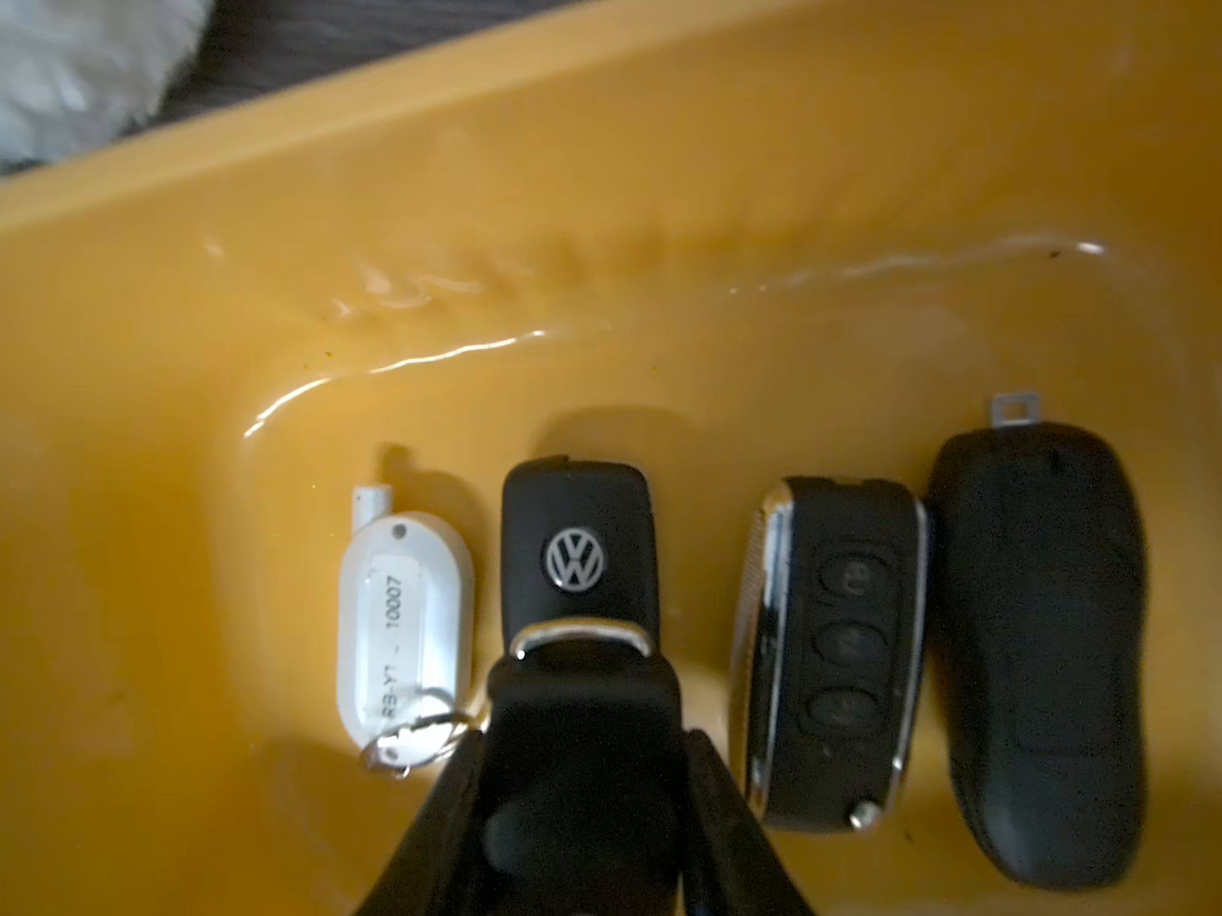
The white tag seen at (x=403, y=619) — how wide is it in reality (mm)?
29 millimeters

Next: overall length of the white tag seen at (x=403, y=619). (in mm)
53 millimeters

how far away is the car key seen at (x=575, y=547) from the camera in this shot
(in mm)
98 millimeters

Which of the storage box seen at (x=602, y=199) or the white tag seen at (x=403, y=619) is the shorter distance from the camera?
the storage box

